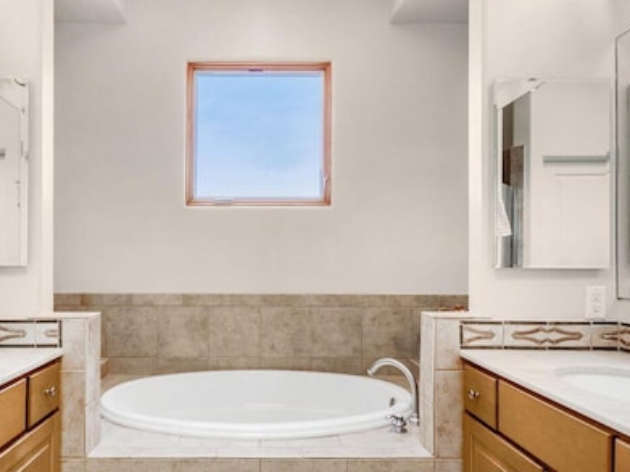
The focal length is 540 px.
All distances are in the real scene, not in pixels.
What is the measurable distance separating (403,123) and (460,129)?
1.11 feet

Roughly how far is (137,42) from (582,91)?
235 cm

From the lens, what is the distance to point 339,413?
9.80 feet

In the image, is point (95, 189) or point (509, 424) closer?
point (509, 424)

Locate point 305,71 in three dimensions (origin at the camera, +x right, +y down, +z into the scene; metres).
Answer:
(-0.07, -0.98, 3.30)

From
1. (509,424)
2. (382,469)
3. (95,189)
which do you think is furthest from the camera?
(95,189)

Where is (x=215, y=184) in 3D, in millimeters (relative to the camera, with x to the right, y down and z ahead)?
(-612, -312, 3262)

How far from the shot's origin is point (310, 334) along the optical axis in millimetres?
3156

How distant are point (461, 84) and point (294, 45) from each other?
101cm

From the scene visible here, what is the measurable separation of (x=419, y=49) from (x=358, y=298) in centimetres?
151

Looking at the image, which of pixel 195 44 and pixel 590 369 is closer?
pixel 590 369

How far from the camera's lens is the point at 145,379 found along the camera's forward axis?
283cm

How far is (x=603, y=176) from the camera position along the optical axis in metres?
2.07

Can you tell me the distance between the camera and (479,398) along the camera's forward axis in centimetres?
184

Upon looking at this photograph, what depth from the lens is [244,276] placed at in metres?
3.16

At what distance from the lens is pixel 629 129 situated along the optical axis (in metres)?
2.05

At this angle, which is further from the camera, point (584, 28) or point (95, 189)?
point (95, 189)

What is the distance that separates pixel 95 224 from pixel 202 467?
178cm

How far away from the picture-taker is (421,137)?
3.31m

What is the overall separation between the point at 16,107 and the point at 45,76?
0.56 ft

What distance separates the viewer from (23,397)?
5.04ft

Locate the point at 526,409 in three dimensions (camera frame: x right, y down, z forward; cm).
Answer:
(56, 47, 152)

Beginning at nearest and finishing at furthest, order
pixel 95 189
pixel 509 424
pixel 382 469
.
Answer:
pixel 509 424, pixel 382 469, pixel 95 189
